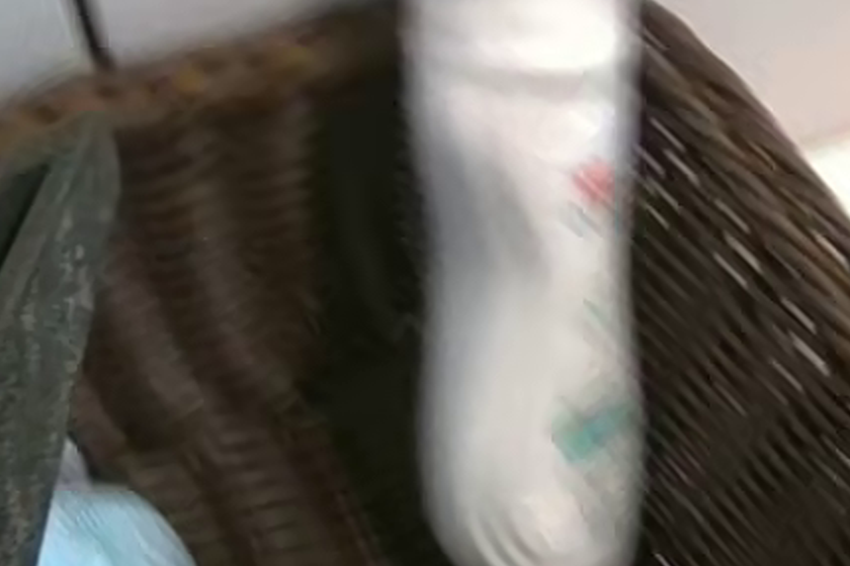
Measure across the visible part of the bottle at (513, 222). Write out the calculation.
Actual span ≈ 3.8 cm
Endpoints: (428, 224), (628, 221)
Span in pixels = √((628 − 428)² + (224 − 221)²) = 200 px
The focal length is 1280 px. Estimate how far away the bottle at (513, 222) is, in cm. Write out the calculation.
Distance from the camera = focal length × actual span ÷ span in pixels = 1280 × 3.8 ÷ 200 = 24.3 cm
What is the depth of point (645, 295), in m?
0.266
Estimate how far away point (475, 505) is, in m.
0.253
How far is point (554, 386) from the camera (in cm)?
24.6
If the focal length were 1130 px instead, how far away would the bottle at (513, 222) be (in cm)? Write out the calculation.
Distance from the camera = focal length × actual span ÷ span in pixels = 1130 × 3.8 ÷ 200 = 21.5 cm
